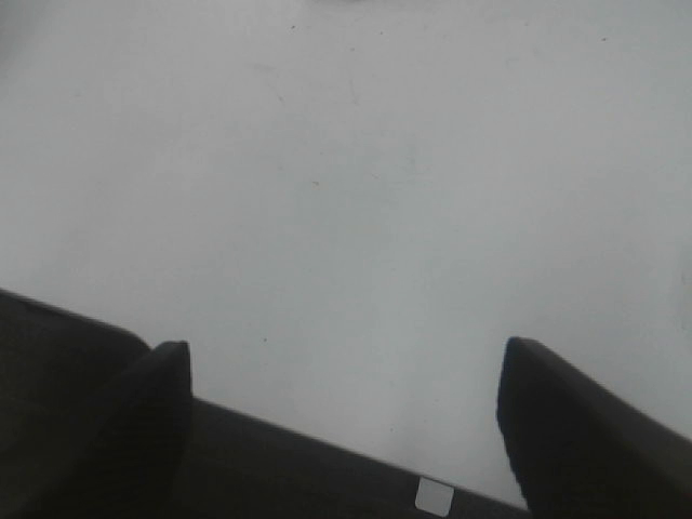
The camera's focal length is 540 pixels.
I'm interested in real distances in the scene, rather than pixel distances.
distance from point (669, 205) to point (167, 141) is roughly 0.380 m
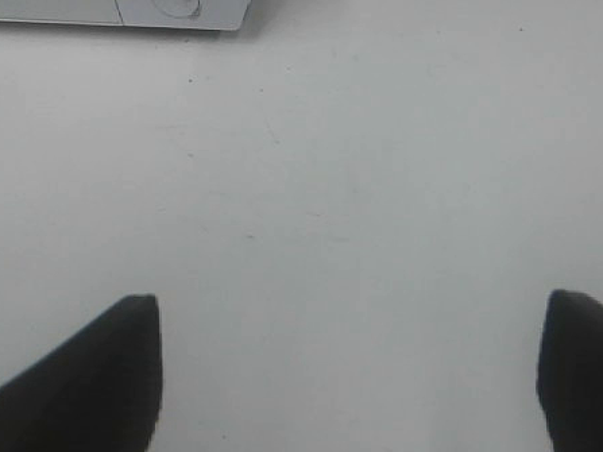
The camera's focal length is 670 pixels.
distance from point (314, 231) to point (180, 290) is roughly 0.088 m
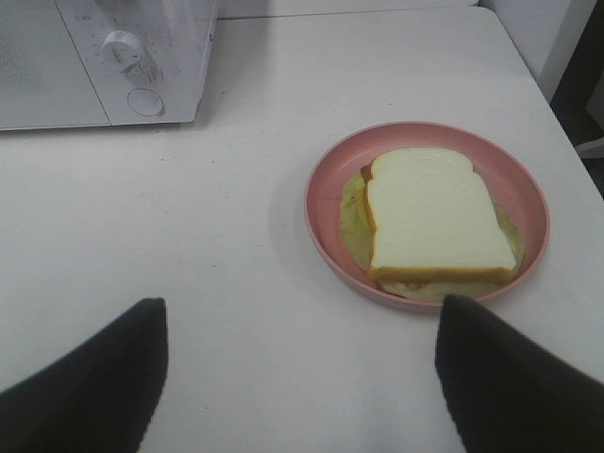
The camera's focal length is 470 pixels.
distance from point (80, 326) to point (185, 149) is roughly 0.213 m
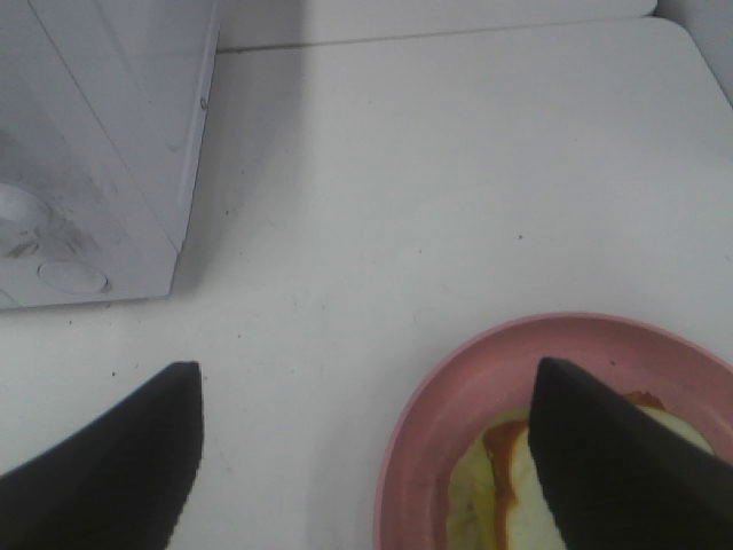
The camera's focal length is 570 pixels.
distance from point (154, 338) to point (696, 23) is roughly 0.478 m
